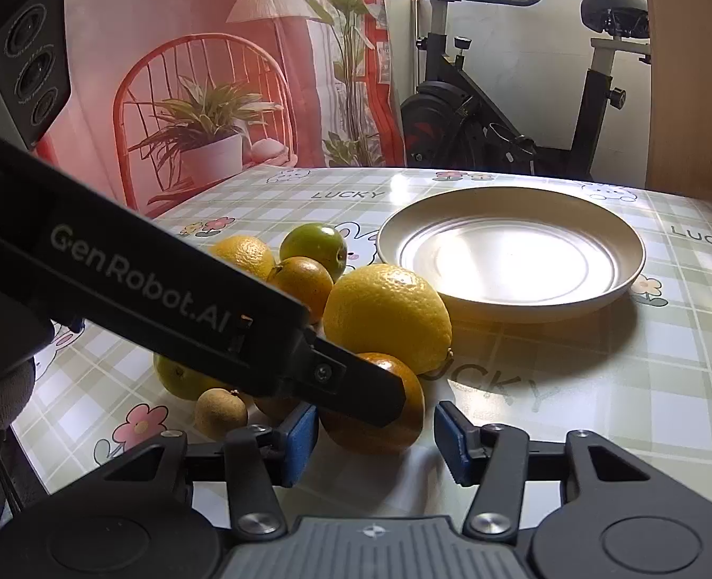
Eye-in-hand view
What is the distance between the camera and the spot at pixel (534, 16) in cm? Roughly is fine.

99

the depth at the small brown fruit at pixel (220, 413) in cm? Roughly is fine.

17

